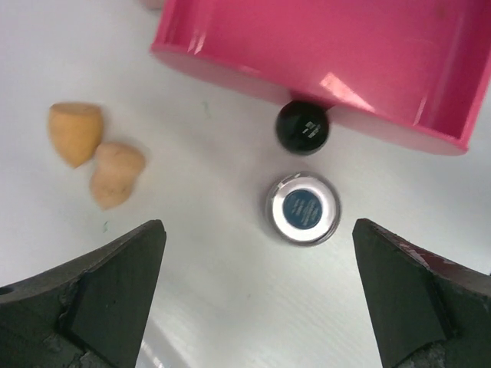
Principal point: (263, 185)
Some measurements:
Estimate the round silver compact's position minus the fingertip point, component-wise along the camera axes x right, y down, z forward, in cm.
(3.6, -0.2, 13.0)
Starting at the gripper's fingertips, how far do you go along each camera axis (x right, y down, z forward) to get to the black knob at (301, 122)? Answer in cm as x, y, z.
(2.3, -5.2, 2.7)
